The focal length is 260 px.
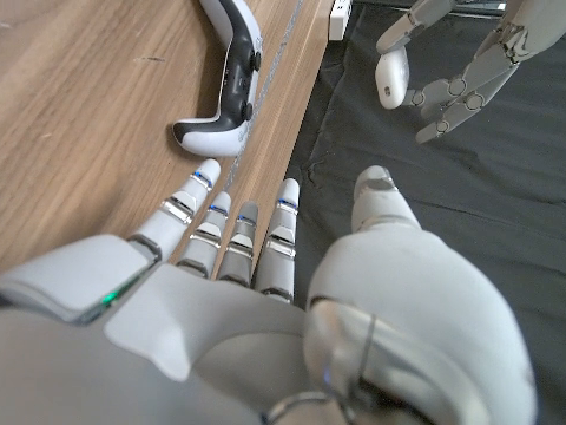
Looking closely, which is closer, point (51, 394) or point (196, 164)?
point (51, 394)

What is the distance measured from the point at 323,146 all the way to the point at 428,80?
388 millimetres

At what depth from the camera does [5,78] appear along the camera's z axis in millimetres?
127

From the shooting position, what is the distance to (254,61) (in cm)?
28.8

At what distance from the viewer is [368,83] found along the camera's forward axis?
0.87 m

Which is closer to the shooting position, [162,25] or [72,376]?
[72,376]

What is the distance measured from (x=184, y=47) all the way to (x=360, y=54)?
0.84m

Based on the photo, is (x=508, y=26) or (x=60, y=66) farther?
(x=508, y=26)

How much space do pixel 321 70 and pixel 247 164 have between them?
0.61 meters

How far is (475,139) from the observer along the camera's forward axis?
0.75 m

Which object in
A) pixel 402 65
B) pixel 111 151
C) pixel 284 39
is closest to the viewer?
pixel 111 151

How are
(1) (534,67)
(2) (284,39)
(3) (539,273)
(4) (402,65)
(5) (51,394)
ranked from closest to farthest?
(5) (51,394) → (4) (402,65) → (2) (284,39) → (3) (539,273) → (1) (534,67)

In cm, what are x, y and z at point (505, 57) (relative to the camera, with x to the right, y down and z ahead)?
(18.5, -12.0, 24.7)

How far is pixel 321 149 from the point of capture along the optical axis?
75.6 cm

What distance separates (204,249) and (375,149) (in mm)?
717

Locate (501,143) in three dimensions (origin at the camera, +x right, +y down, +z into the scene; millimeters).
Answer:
(556, -162, 744)

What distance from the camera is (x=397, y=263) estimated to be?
2.31 inches

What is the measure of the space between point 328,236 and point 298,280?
0.398ft

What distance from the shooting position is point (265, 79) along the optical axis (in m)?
0.46

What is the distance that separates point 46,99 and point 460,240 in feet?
2.38

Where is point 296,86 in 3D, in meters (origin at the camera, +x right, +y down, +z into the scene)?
(0.029, -0.282, 0.654)

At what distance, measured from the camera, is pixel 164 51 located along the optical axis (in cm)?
22.9

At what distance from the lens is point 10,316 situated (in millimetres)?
47
